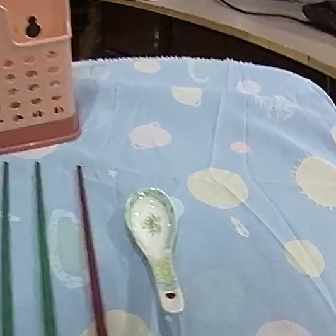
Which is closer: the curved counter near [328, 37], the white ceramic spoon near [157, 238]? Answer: white ceramic spoon
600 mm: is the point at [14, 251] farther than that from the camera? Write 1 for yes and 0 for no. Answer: 0
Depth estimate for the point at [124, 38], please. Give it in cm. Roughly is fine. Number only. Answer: 101
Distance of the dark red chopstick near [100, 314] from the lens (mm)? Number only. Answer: 222
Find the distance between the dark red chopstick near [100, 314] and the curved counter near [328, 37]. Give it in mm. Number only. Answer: 721
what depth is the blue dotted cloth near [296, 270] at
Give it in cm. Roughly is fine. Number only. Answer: 26
